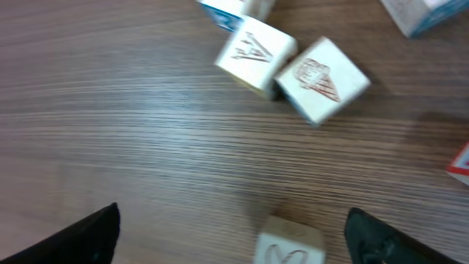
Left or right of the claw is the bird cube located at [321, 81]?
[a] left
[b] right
b
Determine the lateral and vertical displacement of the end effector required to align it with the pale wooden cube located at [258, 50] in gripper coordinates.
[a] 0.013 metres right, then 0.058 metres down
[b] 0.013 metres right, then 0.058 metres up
b
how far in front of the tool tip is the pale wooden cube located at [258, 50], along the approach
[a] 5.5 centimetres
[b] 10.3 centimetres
a
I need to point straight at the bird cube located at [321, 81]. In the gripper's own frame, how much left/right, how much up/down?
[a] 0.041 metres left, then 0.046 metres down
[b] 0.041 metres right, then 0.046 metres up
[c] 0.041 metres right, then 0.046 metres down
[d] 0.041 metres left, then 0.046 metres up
b
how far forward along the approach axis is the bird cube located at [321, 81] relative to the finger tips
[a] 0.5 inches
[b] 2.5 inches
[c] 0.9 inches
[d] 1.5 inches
d
